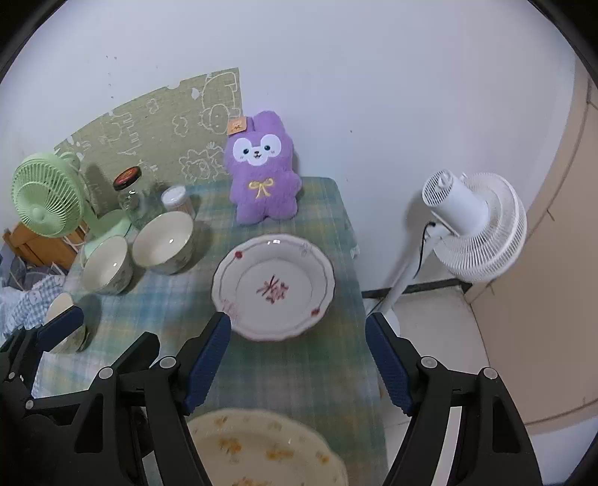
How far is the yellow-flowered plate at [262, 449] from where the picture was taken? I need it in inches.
7.4 inches.
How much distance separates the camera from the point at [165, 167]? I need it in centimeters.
47.7 centimeters.
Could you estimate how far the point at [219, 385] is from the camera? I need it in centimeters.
26.1 centimeters.
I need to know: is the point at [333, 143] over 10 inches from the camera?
Yes.
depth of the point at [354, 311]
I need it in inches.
12.7 inches.
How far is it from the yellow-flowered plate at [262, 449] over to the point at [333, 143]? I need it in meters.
0.568 meters.
